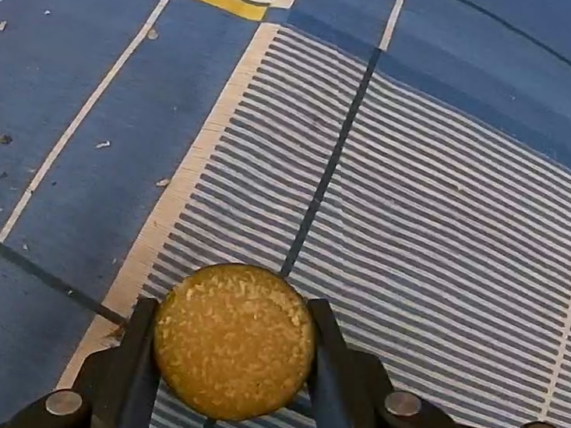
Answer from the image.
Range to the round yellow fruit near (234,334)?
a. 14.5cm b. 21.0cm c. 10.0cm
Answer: c
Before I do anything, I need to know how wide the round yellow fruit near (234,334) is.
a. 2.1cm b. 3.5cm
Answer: b
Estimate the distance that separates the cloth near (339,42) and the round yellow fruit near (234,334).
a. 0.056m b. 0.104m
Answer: b
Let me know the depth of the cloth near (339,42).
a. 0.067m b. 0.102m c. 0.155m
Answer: c
